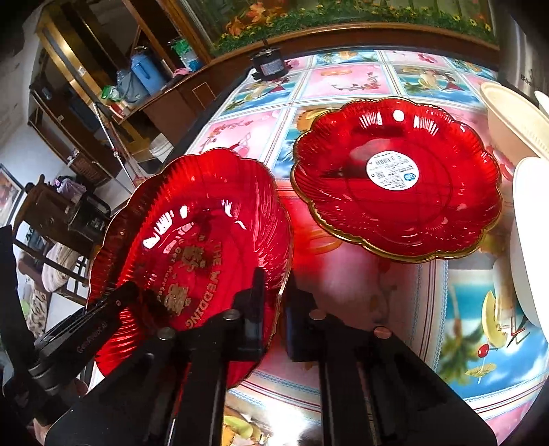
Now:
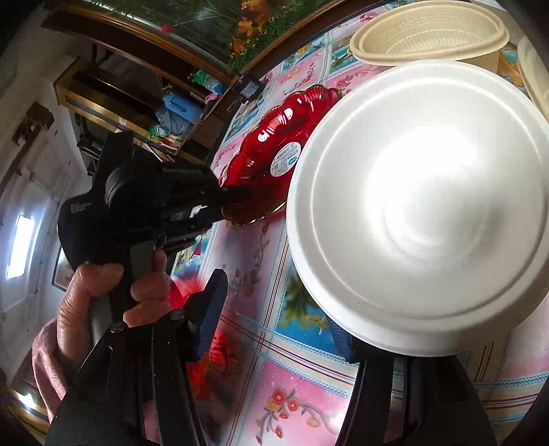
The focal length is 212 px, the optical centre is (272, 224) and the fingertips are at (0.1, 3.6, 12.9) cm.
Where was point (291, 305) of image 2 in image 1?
[449, 366]
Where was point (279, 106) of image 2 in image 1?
[382, 102]
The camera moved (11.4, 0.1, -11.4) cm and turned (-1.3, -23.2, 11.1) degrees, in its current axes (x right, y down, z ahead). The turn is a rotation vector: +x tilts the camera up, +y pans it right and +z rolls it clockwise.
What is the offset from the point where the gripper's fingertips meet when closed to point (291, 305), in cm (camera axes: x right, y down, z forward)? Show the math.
In image 1: (449, 366)
Lens distortion: too large to triangulate
Depth by eye ≈ 13.3 cm
Right of the camera ≈ 1.3 cm
Down from the camera ≈ 5.4 cm
From the fingertips = (right, down, depth) − fingertips = (1.3, 5.4, 13.3) − (0.1, 3.6, 12.9) = (1.2, 1.8, 0.4) cm
Between the fingers? maybe
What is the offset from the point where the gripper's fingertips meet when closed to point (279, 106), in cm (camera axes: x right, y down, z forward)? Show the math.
In image 1: (382, 102)
Lens distortion: too large to triangulate
Depth by eye ≈ 20.8 cm
Right of the camera ≈ 0.9 cm
Down from the camera ≈ -12.9 cm
From the fingertips = (right, down, depth) − fingertips = (0.9, -12.9, 20.8) − (0.1, 3.6, 12.9) = (0.8, -16.5, 7.9) cm
Between the fingers? no
